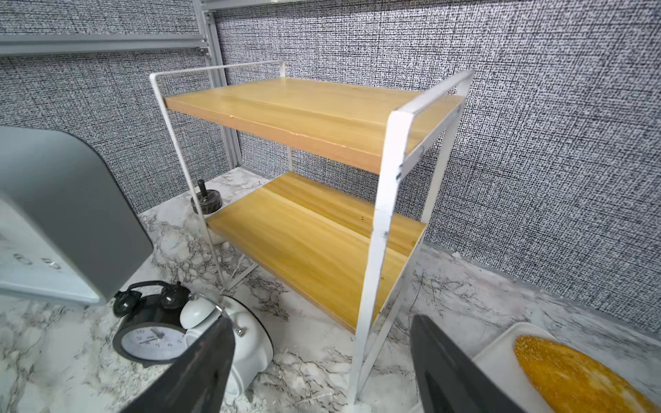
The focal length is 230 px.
> Estimate the distance from the camera to the white tray at x=501, y=346. A rough figure will do.
~37 centimeters
> depth from camera for the point at x=230, y=269
A rough figure will do.
~51 centimeters
> What distance separates the point at x=585, y=316 from the camera? A rough figure will do.
~41 centimeters
> The point at x=233, y=181 is it farther from camera than the point at x=324, y=101? Yes or no?
Yes
> Taking 100 centimeters as the threshold, is the point at x=108, y=148 beyond it from the camera? Yes or no?
No
